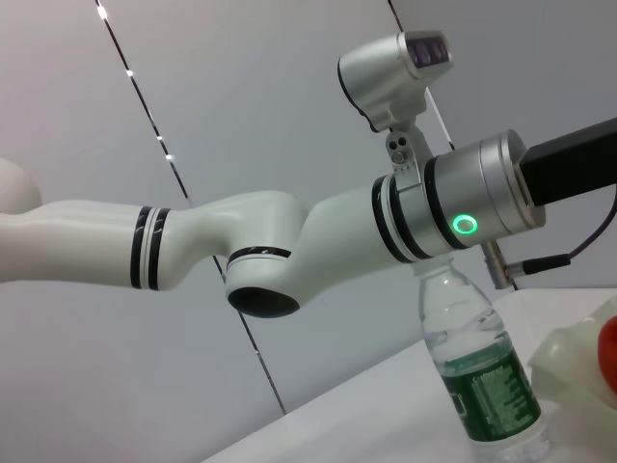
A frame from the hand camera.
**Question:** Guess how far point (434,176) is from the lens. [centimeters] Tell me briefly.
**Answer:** The depth of point (434,176) is 36.3 cm.

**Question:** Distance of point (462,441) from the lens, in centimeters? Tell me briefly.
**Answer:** Point (462,441) appears at a camera distance of 51.4 cm.

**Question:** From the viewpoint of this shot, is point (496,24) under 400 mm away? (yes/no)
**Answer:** no

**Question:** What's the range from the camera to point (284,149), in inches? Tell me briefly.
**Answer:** From where the picture was taken, point (284,149) is about 33.2 in away.

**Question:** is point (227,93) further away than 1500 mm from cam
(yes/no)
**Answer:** no

